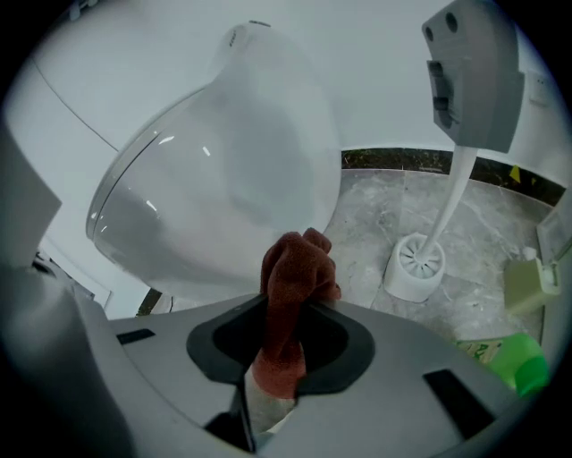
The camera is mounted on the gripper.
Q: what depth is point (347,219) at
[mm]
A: About 413 millimeters.
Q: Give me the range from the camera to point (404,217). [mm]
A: About 317 millimeters.
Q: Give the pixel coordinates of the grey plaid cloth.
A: Grey plaid cloth not found.
